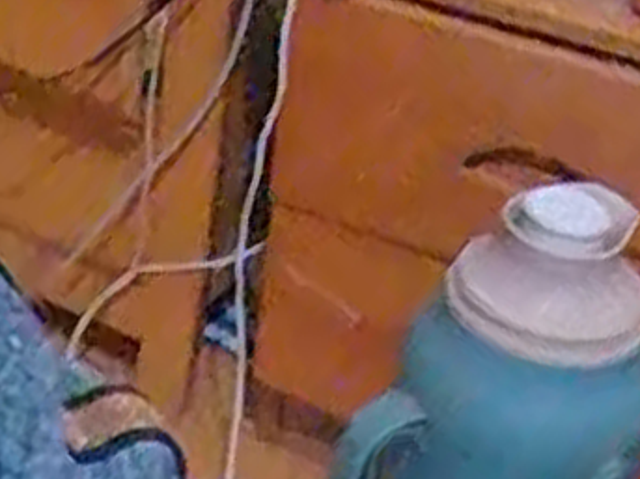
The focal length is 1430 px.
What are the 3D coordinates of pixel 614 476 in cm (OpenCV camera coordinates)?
(16.0, 12.8, 80.1)

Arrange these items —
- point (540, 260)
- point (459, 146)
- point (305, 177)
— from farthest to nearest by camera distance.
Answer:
1. point (305, 177)
2. point (459, 146)
3. point (540, 260)

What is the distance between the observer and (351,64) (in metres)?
0.94

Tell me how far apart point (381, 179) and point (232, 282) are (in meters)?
0.17

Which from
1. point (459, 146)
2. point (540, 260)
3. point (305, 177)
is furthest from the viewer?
point (305, 177)

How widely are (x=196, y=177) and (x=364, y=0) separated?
0.740 feet

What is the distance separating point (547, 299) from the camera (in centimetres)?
78.9

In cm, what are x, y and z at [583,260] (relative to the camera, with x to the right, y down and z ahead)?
(14.0, 1.0, 77.7)

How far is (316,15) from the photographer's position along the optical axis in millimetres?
938

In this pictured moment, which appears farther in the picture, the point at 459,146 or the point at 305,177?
the point at 305,177

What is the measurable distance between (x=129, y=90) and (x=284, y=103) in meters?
0.14

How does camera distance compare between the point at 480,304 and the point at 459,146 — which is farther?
the point at 459,146

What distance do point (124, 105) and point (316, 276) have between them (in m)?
0.20

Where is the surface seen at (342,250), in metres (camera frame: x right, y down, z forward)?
(0.016, 0.008, 1.012)

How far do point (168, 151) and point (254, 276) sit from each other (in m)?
0.11

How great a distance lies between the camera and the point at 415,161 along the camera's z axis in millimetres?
940

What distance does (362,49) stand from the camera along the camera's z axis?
3.035ft

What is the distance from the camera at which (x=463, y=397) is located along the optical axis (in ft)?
2.68

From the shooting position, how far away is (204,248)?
1080 mm

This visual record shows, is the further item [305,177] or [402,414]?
[305,177]

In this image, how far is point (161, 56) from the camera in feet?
3.42

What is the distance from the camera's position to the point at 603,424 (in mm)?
768

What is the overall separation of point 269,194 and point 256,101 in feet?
0.23
